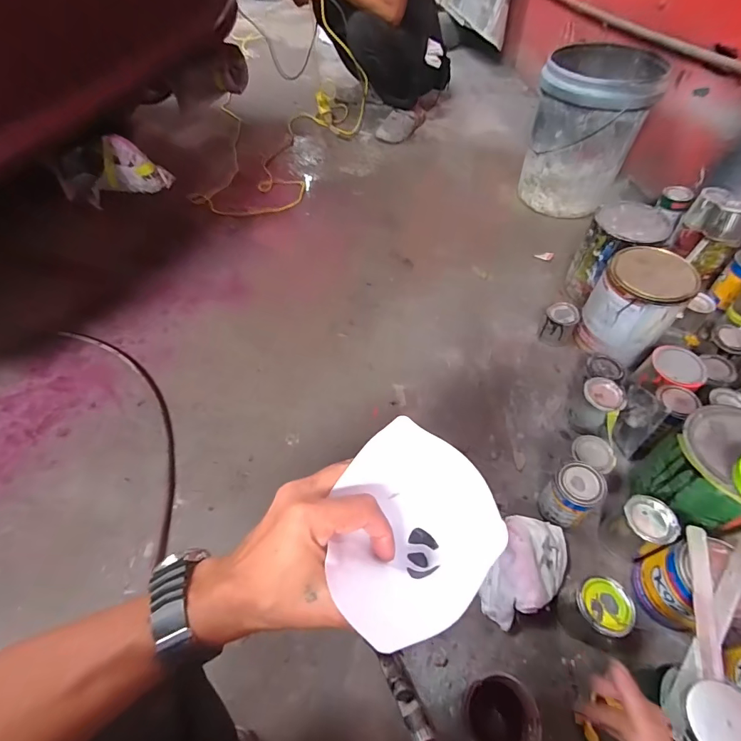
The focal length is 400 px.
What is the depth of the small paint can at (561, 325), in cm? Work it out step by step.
Opposite edges: (566, 301), (553, 344)
Real span ≈ 10.7 cm
Span in the image = sqrt((566 - 553)^2 + (344 - 301)^2) = 45 px
Distance = focal length * real span / span in the image = 400 * 10.7 / 45 = 95.1 cm
